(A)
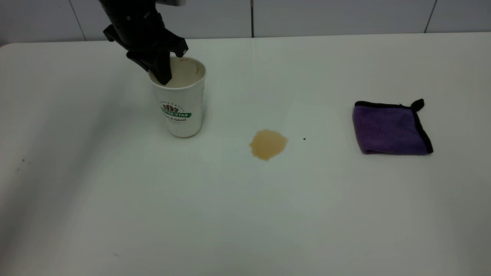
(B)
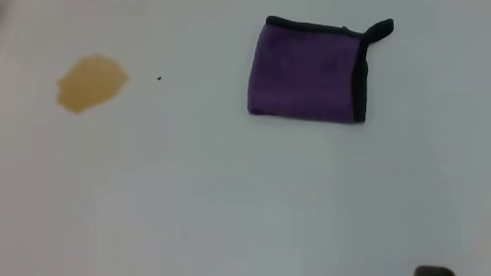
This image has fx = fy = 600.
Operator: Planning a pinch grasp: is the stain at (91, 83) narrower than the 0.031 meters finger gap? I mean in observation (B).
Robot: No
